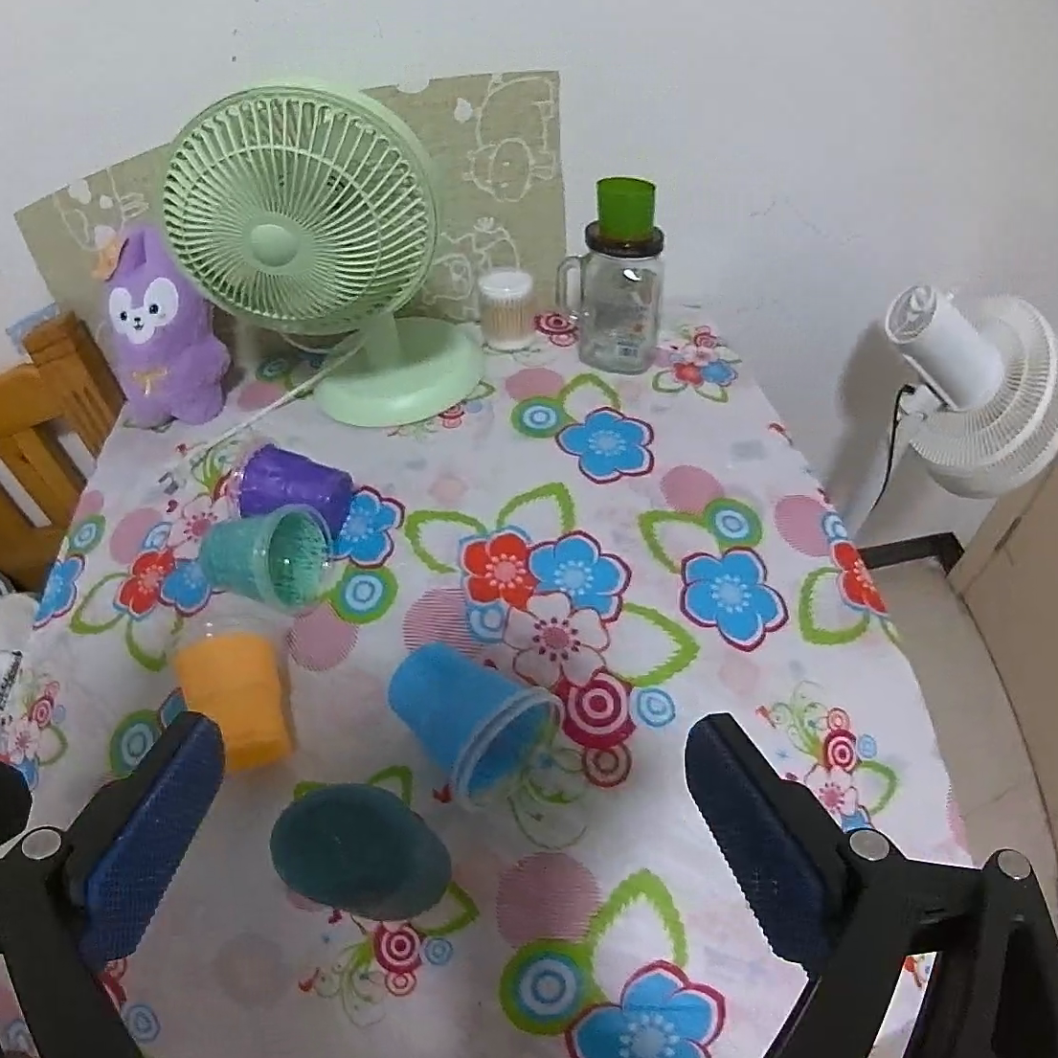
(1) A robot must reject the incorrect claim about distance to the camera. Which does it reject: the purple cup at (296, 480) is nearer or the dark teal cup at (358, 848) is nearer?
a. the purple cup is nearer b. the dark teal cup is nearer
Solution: a. the purple cup is nearer
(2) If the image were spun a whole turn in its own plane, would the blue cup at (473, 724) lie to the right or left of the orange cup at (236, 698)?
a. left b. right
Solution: b. right
